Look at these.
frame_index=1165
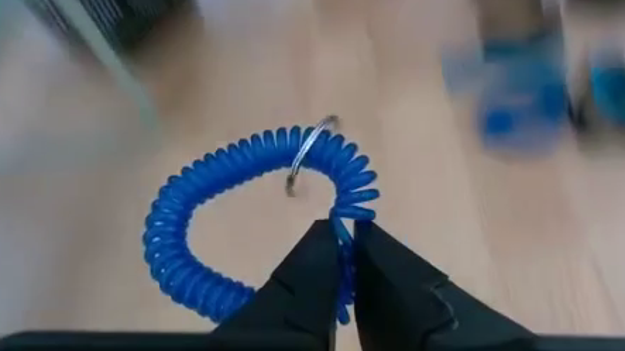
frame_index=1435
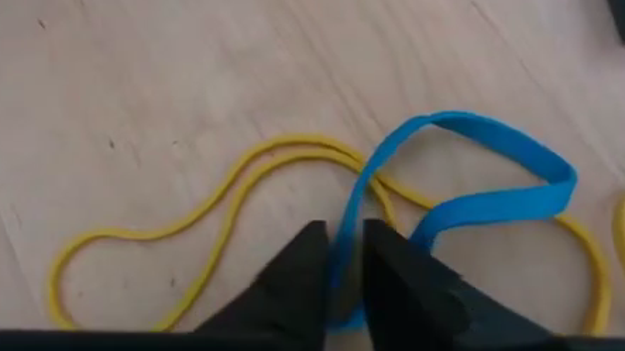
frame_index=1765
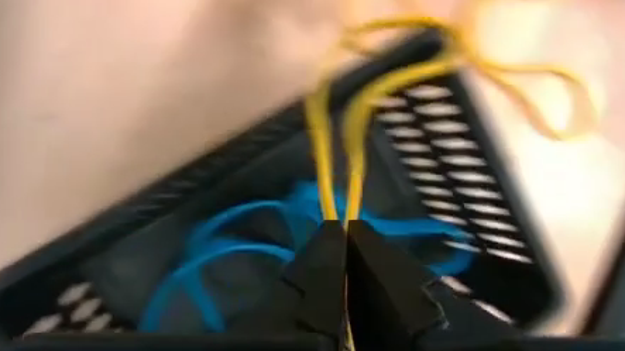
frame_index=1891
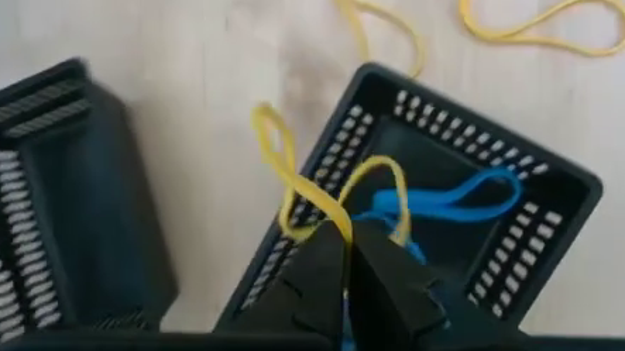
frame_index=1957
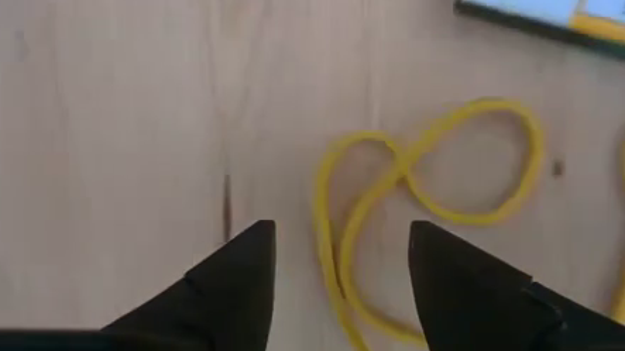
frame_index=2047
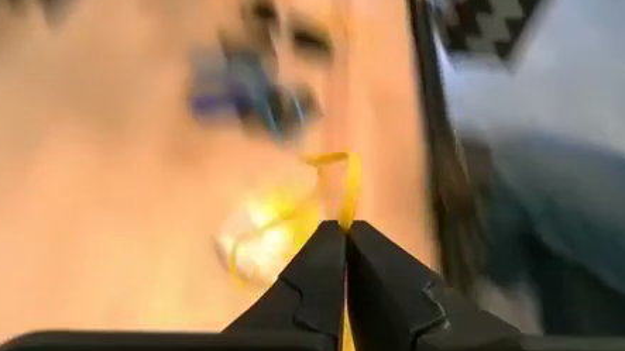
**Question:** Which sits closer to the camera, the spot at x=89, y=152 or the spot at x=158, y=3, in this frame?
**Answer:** The spot at x=89, y=152.

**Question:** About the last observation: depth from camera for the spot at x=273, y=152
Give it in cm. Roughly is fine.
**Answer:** 41 centimeters.

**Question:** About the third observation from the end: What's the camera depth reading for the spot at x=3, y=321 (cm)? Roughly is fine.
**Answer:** 26 centimeters.

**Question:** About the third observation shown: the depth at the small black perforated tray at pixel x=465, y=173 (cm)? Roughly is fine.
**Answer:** 16 centimeters.

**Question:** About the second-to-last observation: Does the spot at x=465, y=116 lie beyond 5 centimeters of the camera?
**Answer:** Yes.

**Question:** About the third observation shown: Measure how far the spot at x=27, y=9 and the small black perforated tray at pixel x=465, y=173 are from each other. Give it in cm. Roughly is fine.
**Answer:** 16 centimeters.

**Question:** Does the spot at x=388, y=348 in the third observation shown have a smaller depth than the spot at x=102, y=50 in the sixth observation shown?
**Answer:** Yes.

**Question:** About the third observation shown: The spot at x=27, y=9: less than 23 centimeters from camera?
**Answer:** Yes.

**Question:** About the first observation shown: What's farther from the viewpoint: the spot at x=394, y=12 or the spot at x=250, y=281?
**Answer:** The spot at x=394, y=12.

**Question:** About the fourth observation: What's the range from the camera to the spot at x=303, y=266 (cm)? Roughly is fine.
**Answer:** 8 centimeters.

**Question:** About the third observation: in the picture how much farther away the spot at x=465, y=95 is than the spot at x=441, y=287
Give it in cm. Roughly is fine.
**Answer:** 6 centimeters.

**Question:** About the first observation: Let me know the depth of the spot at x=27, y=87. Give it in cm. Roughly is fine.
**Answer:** 44 centimeters.

